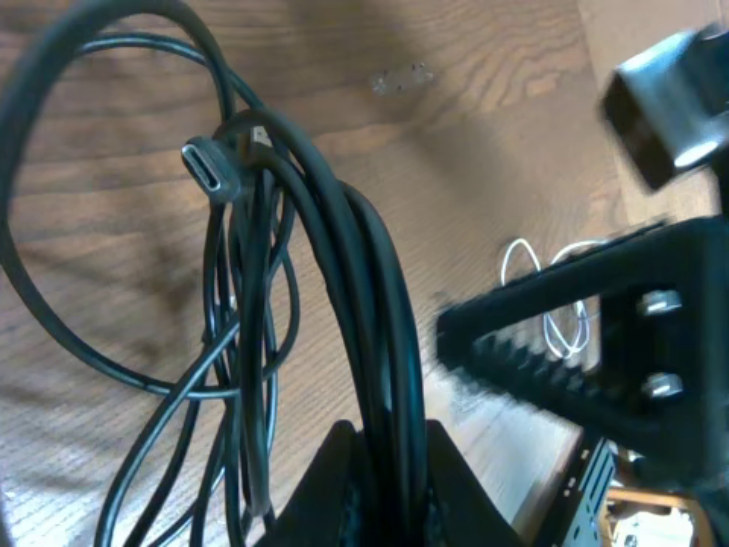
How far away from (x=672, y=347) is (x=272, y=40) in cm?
26.9

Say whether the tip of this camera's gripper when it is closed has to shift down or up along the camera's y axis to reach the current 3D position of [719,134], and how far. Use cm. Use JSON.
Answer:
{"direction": "up", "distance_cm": 7.6}

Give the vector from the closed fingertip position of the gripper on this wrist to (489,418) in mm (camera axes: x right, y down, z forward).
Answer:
(107, 94, 333)

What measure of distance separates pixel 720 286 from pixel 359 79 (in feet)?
0.947

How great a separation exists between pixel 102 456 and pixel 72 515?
2.3 cm

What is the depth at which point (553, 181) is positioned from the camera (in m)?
0.588

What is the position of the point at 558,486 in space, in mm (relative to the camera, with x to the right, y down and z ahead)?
(206, 226, 510)

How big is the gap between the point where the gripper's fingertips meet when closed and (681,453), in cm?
7.4

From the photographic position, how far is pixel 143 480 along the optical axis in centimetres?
21.6

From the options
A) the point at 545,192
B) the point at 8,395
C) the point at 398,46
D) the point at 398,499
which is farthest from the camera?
the point at 545,192

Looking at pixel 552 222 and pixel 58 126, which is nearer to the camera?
pixel 58 126

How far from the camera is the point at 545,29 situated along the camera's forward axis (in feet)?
2.050

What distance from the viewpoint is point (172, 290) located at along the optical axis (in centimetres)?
23.5

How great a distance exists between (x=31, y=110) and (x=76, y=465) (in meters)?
0.142

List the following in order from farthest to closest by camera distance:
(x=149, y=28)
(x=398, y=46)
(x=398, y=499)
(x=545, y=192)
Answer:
(x=545, y=192) → (x=398, y=46) → (x=149, y=28) → (x=398, y=499)

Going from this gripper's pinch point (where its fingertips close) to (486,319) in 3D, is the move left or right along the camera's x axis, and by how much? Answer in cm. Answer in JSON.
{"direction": "right", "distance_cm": 3.1}

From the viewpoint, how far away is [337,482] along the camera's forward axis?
68 millimetres

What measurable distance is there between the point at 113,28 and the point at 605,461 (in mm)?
611

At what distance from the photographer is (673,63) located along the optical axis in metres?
0.144

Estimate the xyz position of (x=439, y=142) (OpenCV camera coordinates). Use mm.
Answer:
(64, -111, 414)

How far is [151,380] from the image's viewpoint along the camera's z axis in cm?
21.1

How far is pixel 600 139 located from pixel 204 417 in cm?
72.9

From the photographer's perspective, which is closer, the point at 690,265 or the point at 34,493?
the point at 690,265

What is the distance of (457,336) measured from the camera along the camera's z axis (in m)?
0.141

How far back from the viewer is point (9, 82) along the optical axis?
19.6 centimetres

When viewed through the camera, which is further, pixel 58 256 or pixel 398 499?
pixel 58 256

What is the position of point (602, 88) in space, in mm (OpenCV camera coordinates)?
(382, -296, 769)
